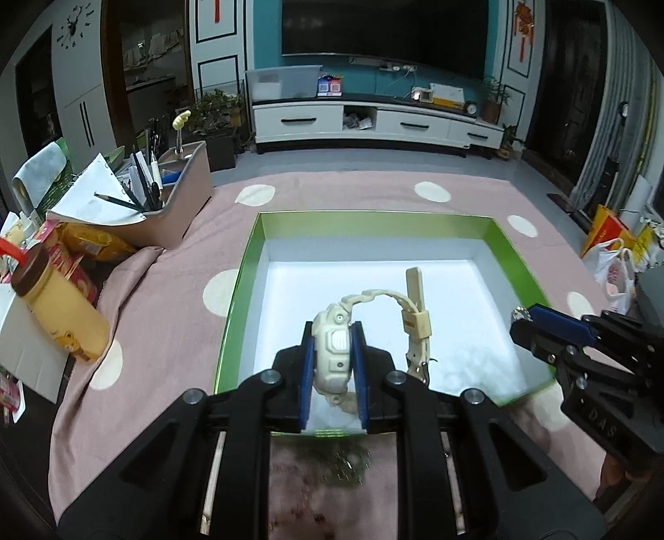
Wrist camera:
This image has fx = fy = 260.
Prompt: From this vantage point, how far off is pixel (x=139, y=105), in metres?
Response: 1.780 metres.

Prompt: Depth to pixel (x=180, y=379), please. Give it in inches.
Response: 7.5 inches.

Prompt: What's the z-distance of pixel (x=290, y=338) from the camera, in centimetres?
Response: 23.1 centimetres.

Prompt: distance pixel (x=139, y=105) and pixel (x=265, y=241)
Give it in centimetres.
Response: 305.1 centimetres.

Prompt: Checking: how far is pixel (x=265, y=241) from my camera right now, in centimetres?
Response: 27.3 centimetres.

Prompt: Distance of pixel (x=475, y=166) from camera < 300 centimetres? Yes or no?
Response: Yes.

